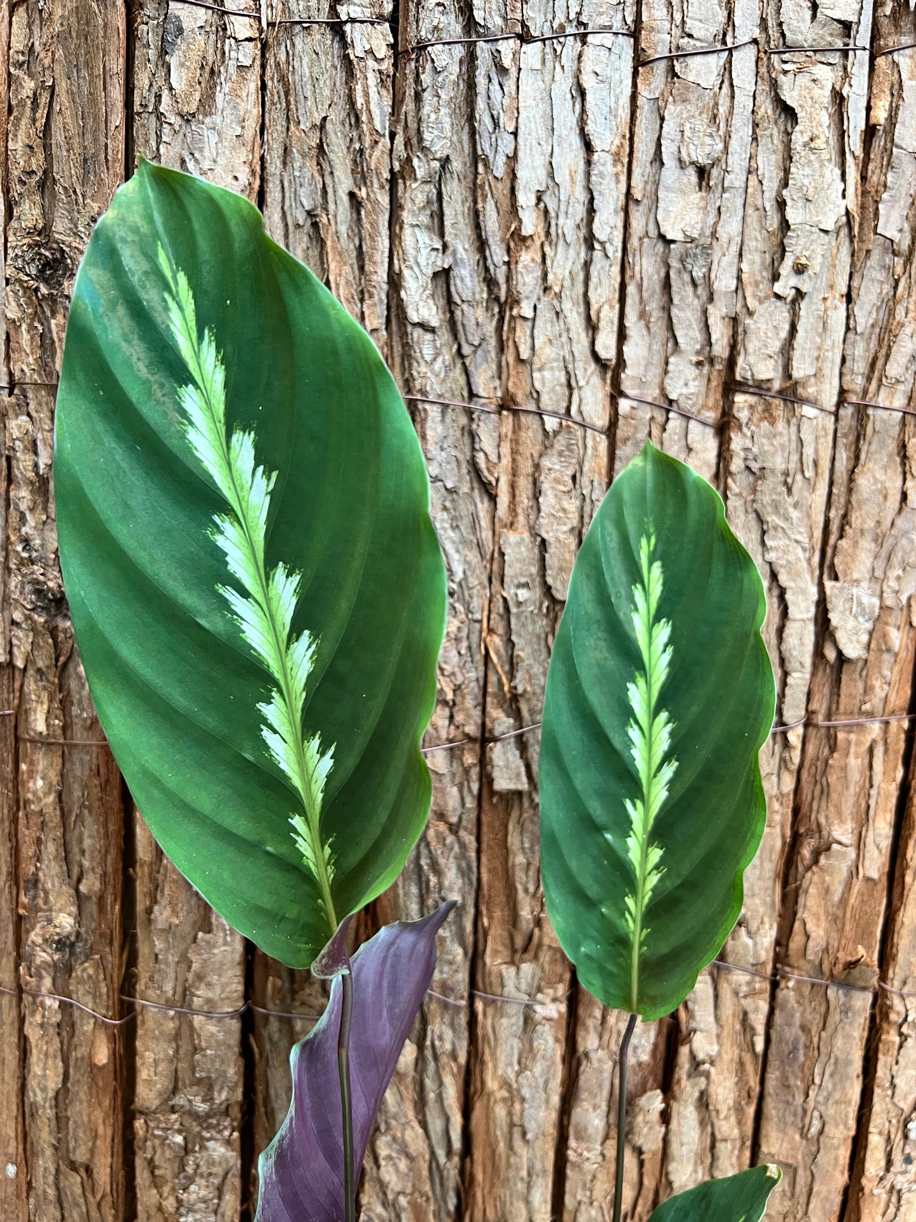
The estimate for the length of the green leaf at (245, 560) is 21.0 centimetres.
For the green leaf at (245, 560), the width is 9.7 centimetres.
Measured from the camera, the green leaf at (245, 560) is 26.2 centimetres away.
